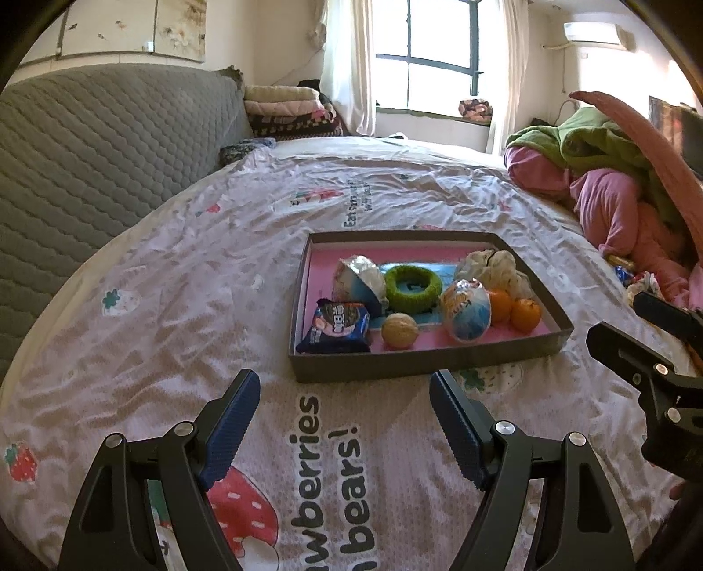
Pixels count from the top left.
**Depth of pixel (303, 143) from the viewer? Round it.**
130 cm

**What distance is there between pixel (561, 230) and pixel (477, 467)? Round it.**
62 cm

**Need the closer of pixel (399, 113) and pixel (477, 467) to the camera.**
pixel (477, 467)

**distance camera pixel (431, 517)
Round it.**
13 cm

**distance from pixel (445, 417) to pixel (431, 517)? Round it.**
11 cm

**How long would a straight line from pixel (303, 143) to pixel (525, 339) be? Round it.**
147 cm

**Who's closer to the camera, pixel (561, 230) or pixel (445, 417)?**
pixel (445, 417)

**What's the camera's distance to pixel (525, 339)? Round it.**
22 cm

